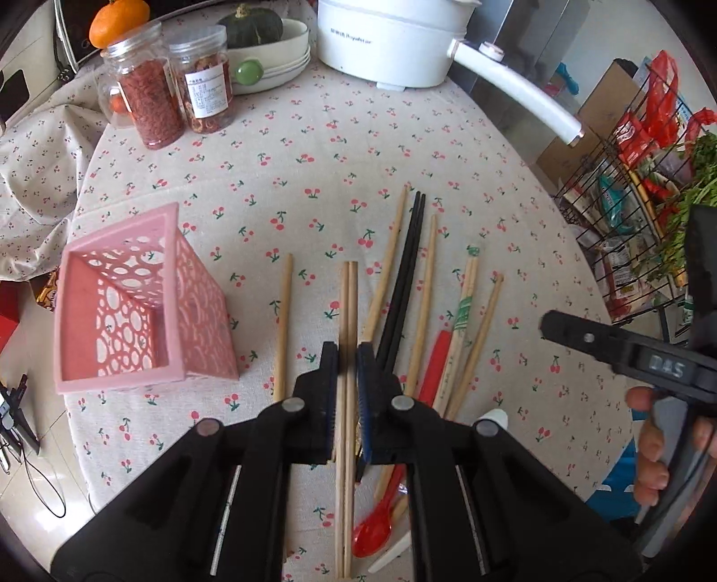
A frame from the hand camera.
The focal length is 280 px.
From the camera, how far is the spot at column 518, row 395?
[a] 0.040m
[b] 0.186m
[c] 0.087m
b
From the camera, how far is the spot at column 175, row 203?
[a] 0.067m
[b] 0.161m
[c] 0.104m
c
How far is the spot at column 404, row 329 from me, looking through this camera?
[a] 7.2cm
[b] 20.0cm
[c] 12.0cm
b
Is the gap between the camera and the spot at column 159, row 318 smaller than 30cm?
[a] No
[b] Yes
b
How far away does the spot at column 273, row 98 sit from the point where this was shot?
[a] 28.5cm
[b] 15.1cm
a
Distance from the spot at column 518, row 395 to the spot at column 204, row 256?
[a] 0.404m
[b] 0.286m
b
